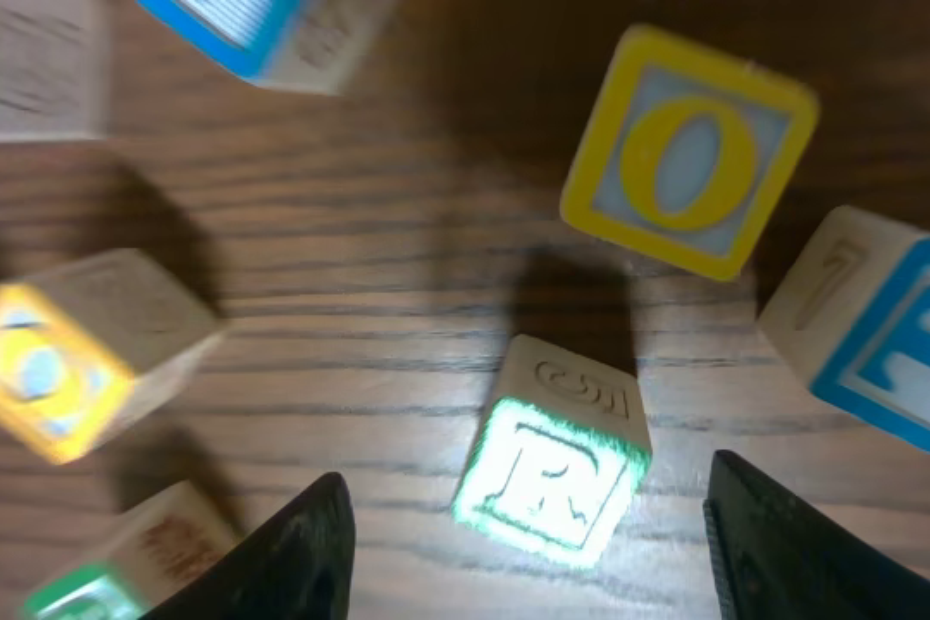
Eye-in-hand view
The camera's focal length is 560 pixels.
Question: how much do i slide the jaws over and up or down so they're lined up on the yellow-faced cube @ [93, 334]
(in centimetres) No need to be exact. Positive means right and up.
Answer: [-8, +2]

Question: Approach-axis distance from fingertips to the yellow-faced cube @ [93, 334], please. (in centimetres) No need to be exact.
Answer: 2

